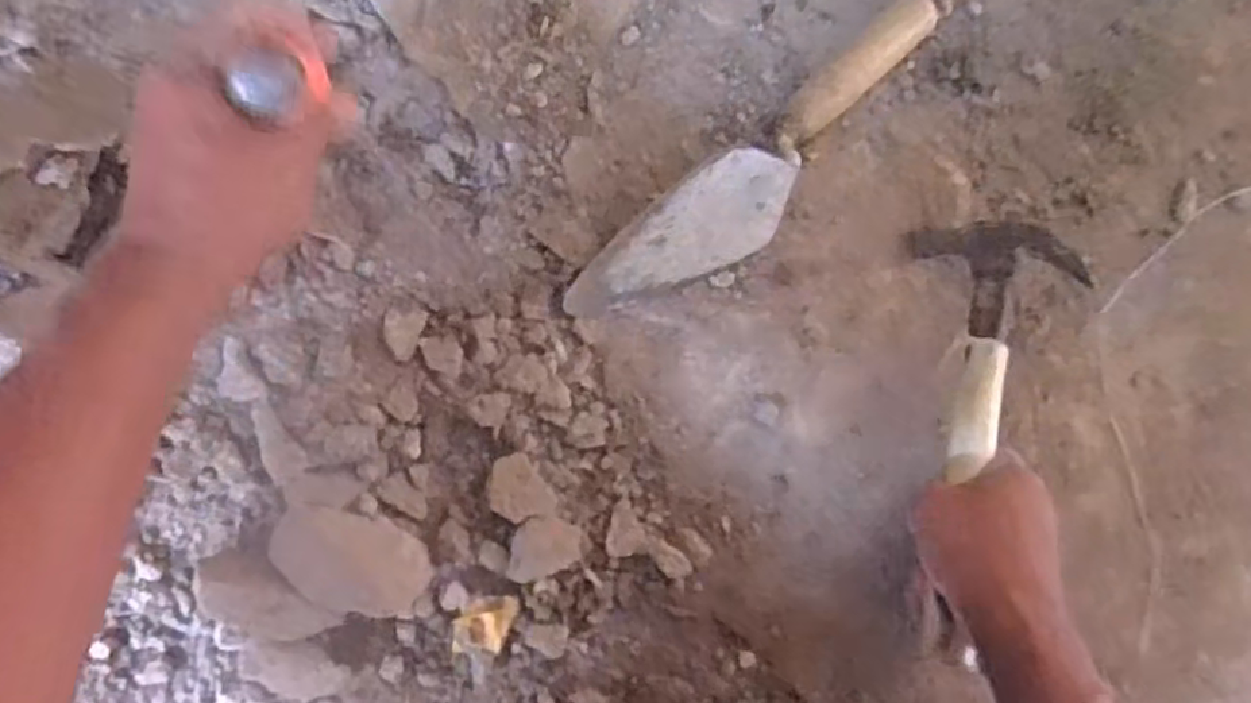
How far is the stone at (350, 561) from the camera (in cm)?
52.1
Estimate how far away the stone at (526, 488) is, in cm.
55.3
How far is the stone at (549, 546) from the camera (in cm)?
55.9
